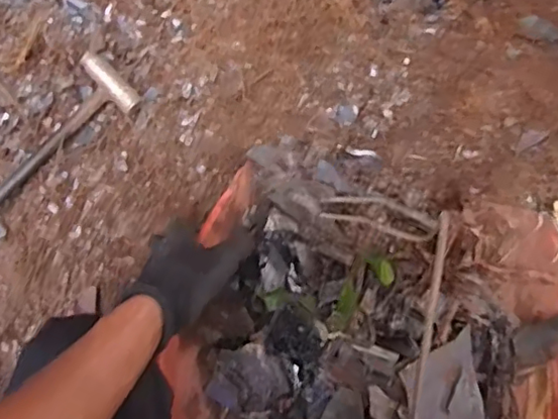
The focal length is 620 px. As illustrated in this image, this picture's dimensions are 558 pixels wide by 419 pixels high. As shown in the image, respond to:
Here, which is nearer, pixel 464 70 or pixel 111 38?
pixel 111 38

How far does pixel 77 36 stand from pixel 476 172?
493 mm

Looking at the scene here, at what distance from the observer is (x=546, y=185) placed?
0.752 meters

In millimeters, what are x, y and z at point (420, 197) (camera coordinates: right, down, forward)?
(162, -15, 742)

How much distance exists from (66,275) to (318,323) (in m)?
0.292

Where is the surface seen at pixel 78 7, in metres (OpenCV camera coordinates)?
(-0.227, -0.228, 0.663)

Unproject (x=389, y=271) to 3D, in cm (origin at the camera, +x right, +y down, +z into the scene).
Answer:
(10.9, 6.1, 64.1)

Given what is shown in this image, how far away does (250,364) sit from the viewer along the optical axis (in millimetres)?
676

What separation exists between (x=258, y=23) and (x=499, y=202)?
1.148 feet

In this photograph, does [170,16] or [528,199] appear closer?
[170,16]

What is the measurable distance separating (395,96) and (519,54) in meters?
0.155

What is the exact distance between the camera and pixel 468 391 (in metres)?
0.632

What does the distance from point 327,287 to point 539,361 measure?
213 millimetres

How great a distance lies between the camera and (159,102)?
68.2 cm

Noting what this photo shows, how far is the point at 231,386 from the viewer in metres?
0.665

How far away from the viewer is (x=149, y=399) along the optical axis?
52.8cm

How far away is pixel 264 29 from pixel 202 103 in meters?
0.108

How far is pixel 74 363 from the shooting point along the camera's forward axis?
1.440 ft

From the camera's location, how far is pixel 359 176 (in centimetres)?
73.8

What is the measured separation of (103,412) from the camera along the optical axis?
450 mm
